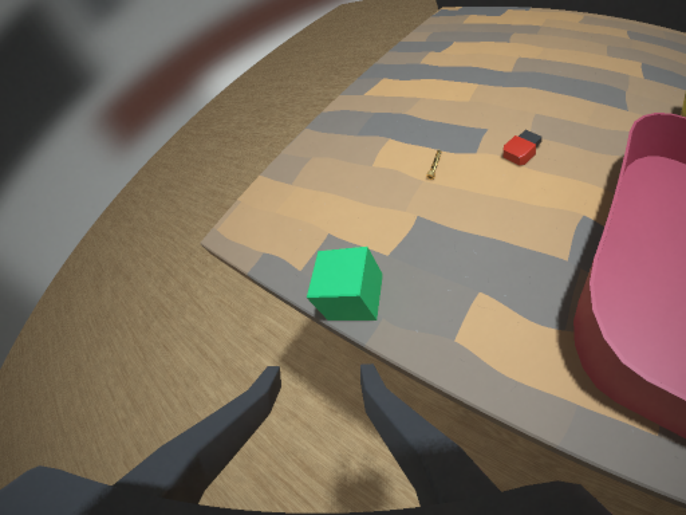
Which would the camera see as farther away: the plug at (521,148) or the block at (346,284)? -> the plug
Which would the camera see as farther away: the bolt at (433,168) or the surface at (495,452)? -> the surface at (495,452)
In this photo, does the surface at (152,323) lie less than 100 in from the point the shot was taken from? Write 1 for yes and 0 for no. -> 1
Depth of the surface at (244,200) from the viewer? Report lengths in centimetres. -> 48.3 cm
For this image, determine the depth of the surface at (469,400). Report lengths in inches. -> 8.9 in
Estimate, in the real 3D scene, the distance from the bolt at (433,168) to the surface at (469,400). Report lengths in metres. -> 0.243 m
